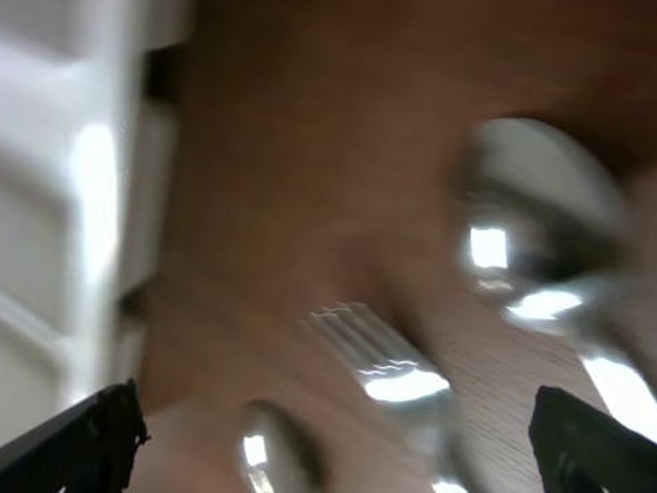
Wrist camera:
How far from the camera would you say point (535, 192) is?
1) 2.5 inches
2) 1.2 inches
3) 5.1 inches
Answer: 3)
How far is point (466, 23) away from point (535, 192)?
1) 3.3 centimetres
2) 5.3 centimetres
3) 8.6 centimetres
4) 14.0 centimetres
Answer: 2)
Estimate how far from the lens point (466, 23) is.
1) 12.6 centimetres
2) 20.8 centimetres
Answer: 1)
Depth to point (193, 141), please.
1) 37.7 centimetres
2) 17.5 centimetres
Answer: 2)
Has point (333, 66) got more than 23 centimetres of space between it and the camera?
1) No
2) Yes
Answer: 1)
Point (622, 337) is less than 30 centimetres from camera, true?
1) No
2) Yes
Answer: 2)
